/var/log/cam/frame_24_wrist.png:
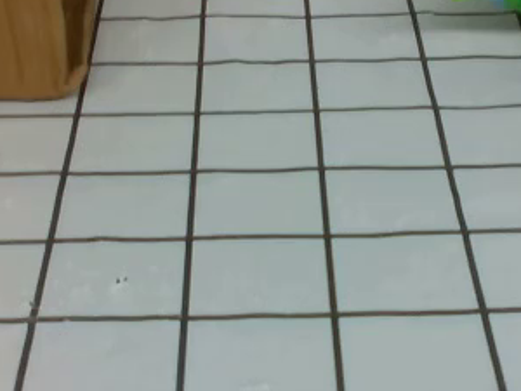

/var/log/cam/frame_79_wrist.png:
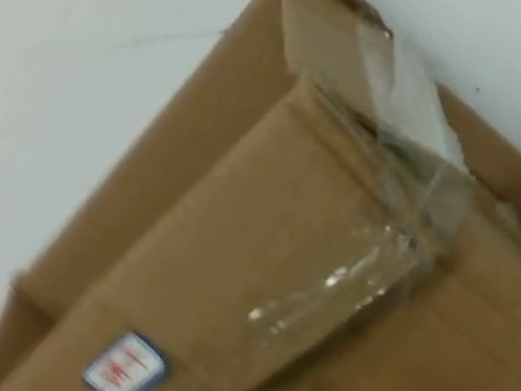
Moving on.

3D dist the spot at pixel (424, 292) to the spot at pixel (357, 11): 171 mm.
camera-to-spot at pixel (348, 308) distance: 429 mm.
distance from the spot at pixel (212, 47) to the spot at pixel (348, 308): 215 mm.
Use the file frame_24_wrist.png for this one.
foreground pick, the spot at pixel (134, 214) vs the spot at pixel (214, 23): The spot at pixel (134, 214).
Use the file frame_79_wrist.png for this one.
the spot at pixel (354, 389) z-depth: 469 mm.
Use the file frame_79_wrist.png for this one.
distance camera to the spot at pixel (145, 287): 430 mm.
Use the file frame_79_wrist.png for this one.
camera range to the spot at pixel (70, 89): 602 mm.
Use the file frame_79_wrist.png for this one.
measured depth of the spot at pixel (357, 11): 546 mm.
